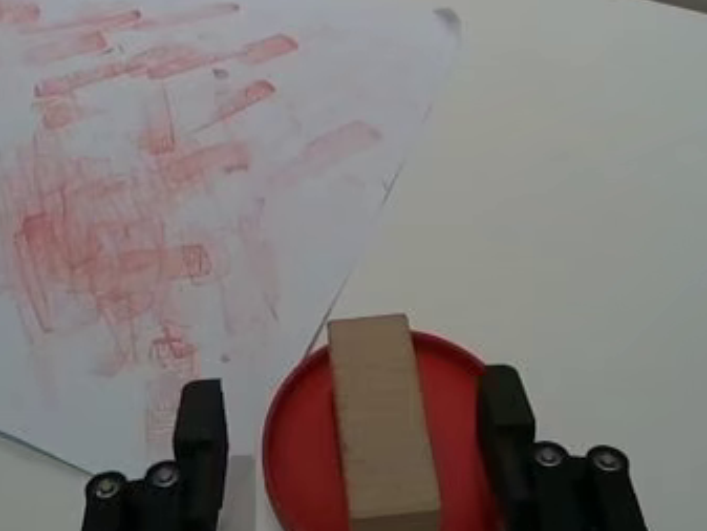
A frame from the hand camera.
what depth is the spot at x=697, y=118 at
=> 27.2 cm
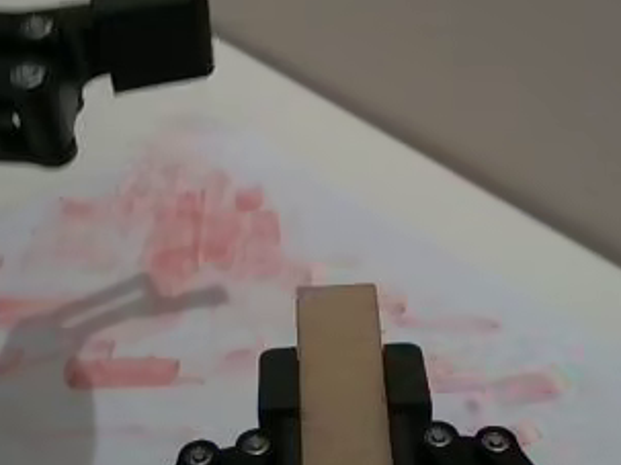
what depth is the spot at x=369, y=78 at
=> 39.5 cm
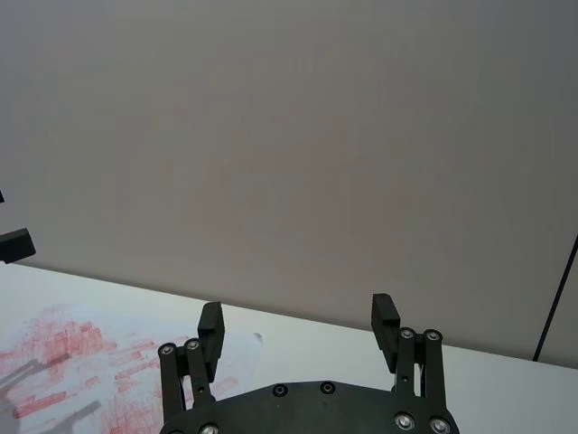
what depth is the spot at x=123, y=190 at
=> 45.0 cm
